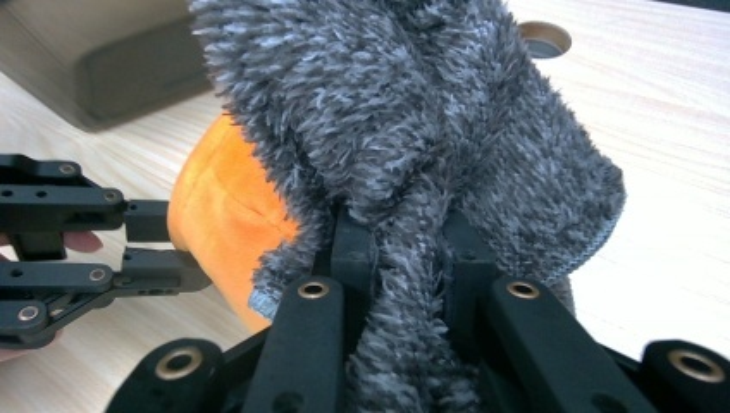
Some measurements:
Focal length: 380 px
Which is the more faraway one, the spot at pixel (186, 86) or the orange plush at (222, 214)? -> The spot at pixel (186, 86).
From the viewpoint of this shot, is the spot at pixel (395, 76) under 5 inches away? -> Yes.
The spot at pixel (503, 233) is how far from the spot at pixel (250, 252)? (Unit: inches) -> Approx. 3.0 inches.
